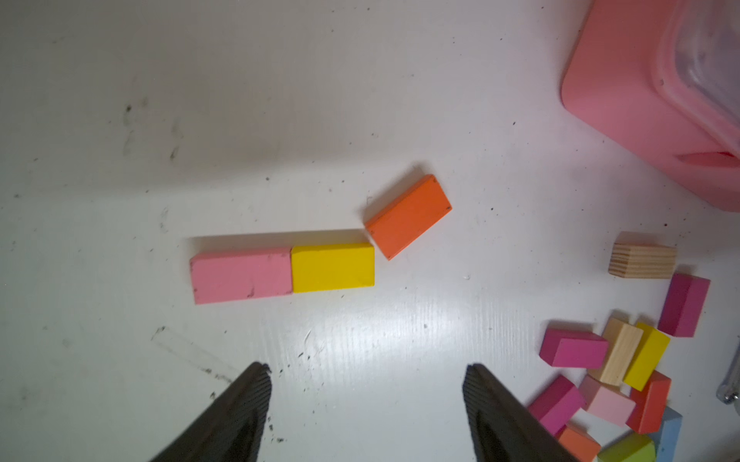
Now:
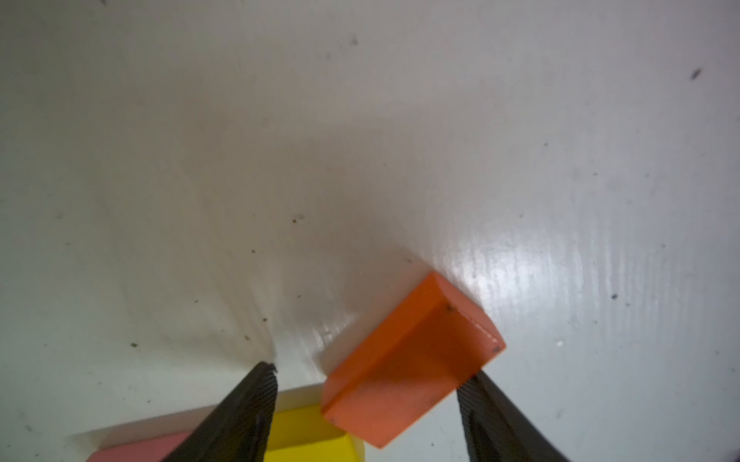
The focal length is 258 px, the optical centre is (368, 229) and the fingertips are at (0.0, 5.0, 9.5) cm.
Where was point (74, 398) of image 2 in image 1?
[208, 207]
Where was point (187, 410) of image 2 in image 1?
[278, 232]
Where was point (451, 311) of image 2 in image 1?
[435, 182]
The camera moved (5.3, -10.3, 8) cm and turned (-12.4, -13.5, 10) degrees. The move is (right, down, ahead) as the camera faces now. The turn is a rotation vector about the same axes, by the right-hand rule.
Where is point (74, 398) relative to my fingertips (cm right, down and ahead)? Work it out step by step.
Match in image 1: (208, 207)
Lens distortion: small
With the camera's turn undone = (208, 207) rotated by (12.4, 13.5, -10) degrees = (273, 176)
Parallax in y = 176 - 398 = -222 px
Pixels from centre = 176 - 229 = -53 px
Depth = (focal length × move down - pixels from centre × move ahead) / parallax = (258 × (-10.3) - (-53) × 8) / (-222) = (-2657.4 - (-424)) / (-222) = -2233.4 / (-222) = 10.1 cm
Right of the camera ≈ -11.5 cm
Down from the camera ≈ 6.2 cm
From the fingertips = (right, down, depth) - fingertips = (-11.5, 6.2, 10.1) - (0.0, 5.0, 9.5) = (-11.5, 1.2, 0.6) cm
Would the fingertips close on that exact spot? no
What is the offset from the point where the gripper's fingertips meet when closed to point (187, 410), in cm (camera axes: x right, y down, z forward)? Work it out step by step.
Match in image 1: (278, 232)
Lens distortion: small
With the camera's turn undone = (278, 232) rotated by (12.4, 13.5, -10) degrees = (338, 187)
Parallax in y = 187 - 410 = -223 px
Pixels from centre = 187 - 229 = -42 px
Depth = (focal length × move down - pixels from centre × move ahead) / parallax = (258 × (-10.3) - (-42) × 8) / (-223) = (-2657.4 - (-336)) / (-223) = -2321.4 / (-223) = 10.4 cm
Right of the camera ≈ -7.3 cm
Down from the camera ≈ 6.8 cm
From the fingertips = (right, down, depth) - fingertips = (-7.3, 6.8, 10.4) - (0.0, 5.0, 9.5) = (-7.3, 1.8, 0.9) cm
Would the fingertips close on that exact spot? no
